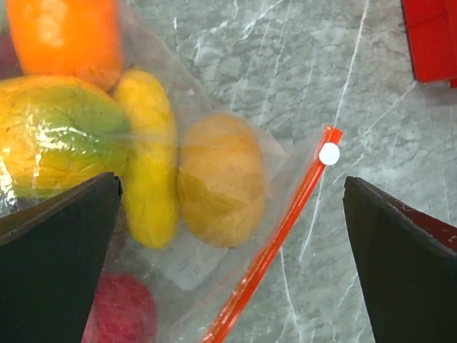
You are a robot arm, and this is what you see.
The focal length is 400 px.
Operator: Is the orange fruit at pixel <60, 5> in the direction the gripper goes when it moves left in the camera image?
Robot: yes
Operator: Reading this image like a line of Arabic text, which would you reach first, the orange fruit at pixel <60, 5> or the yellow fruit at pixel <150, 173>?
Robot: the yellow fruit
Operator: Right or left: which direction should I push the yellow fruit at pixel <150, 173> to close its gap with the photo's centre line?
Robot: right
